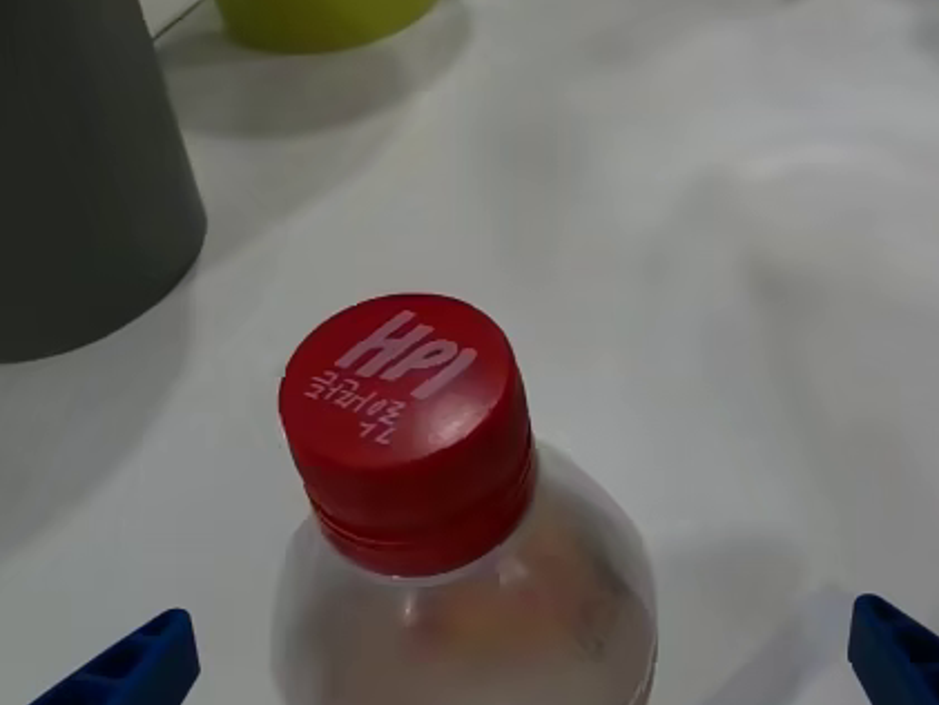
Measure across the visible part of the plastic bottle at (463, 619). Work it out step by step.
Real size: about 6.3 cm
Edges: (278, 615), (654, 625)
Size in the image = sqrt((654 - 278)^2 + (625 - 615)^2) = 376 px
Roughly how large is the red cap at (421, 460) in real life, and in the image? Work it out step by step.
Real size: about 3.7 cm
Edges: (368, 301), (456, 566)
Size in the image = sqrt((456 - 368)^2 + (566 - 301)^2) = 279 px
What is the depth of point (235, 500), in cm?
35.1
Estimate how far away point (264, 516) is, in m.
0.346
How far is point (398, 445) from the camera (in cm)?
10.1
